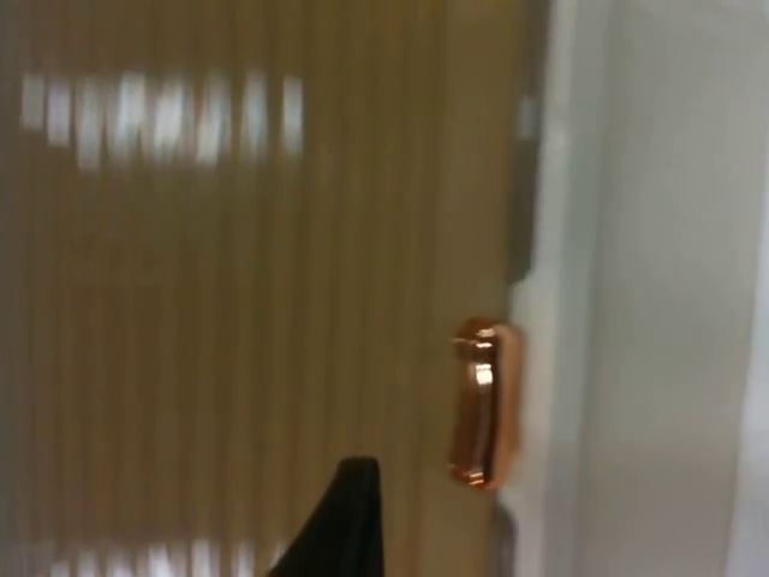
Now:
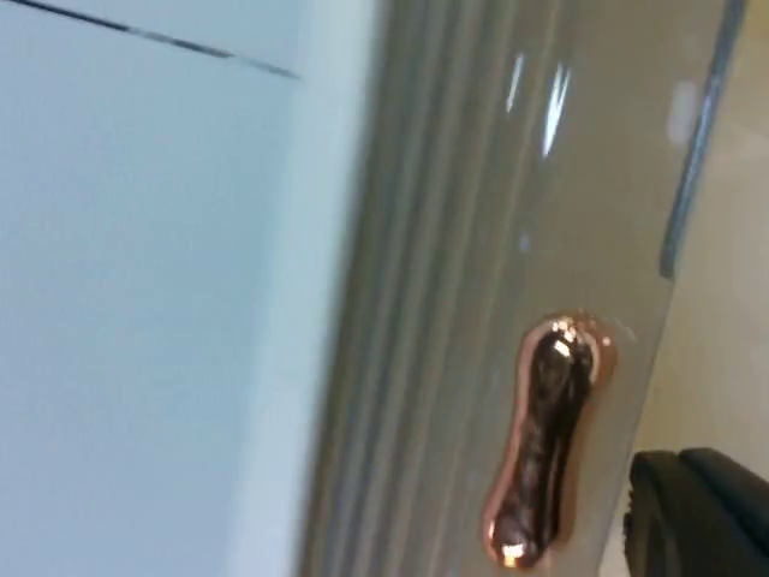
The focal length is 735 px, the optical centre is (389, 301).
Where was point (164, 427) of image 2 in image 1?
out of view
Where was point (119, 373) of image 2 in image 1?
out of view
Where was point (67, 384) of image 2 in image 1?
out of view
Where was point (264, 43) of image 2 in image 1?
out of view
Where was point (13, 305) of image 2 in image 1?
out of view
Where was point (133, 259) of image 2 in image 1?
out of view
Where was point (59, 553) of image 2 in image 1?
out of view
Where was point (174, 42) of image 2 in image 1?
out of view
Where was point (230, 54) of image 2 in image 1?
out of view
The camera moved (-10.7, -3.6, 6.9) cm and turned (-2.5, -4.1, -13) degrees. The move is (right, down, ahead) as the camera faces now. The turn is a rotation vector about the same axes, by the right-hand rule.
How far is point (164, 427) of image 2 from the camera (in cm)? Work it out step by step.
Same point in image 1: out of view, so can't triangulate
Depth by eye: about 41.6 cm
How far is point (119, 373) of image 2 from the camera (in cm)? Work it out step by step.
Same point in image 1: out of view, so can't triangulate
Depth by eye: about 39.2 cm
